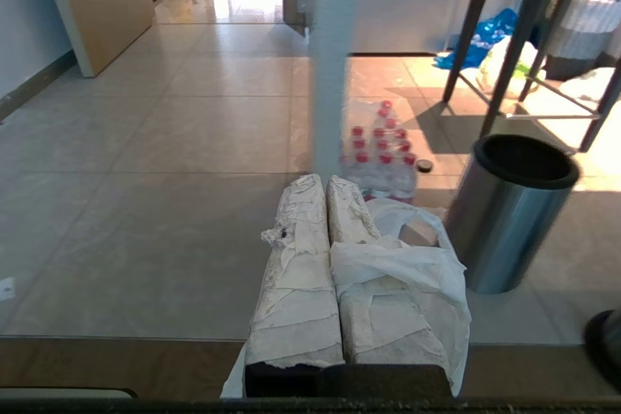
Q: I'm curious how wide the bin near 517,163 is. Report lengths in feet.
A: 0.7 feet
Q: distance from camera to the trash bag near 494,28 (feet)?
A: 6.4 feet
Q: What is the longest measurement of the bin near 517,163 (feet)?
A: 1.1 feet
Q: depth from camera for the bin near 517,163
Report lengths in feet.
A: 2.8 feet
